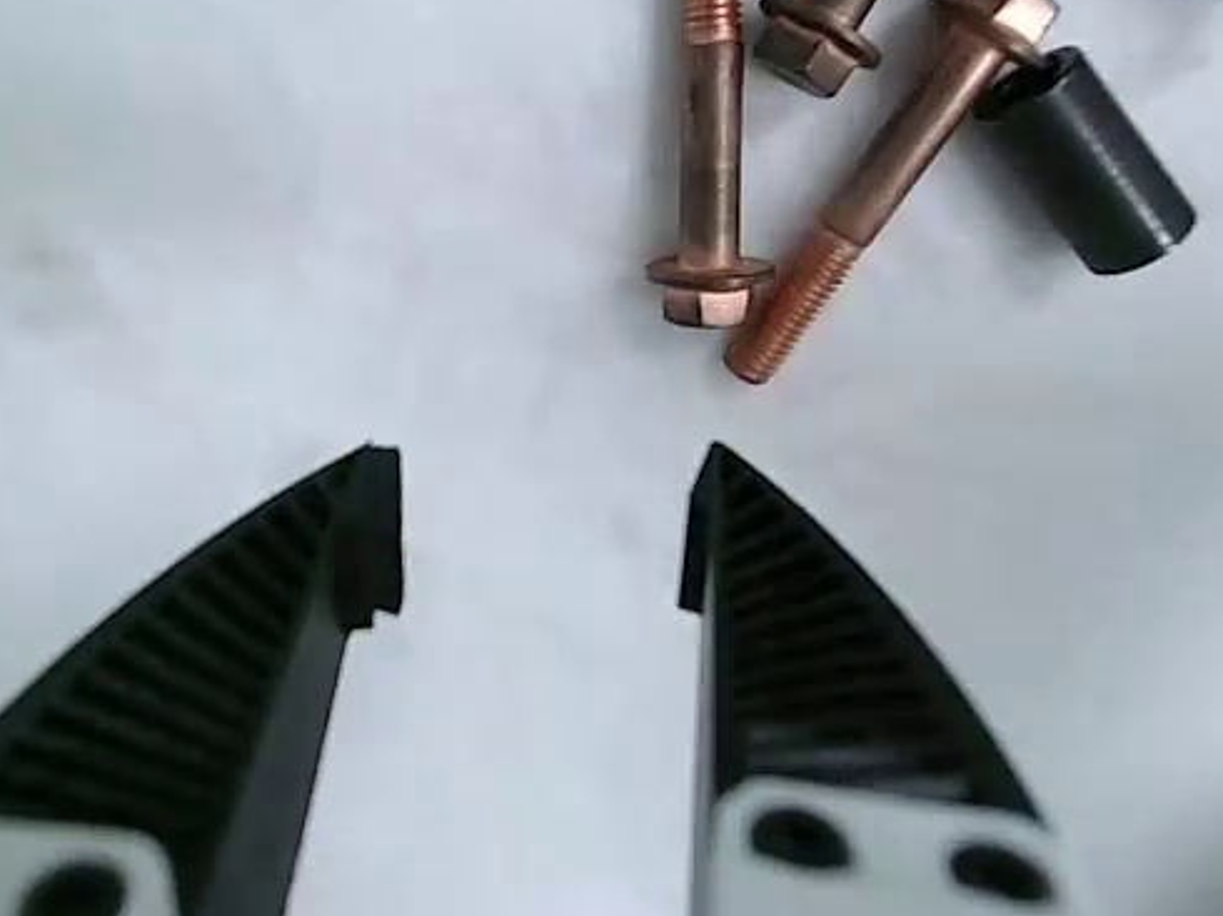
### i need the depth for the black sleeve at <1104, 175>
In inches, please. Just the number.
7

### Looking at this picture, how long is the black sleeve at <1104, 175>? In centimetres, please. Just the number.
4

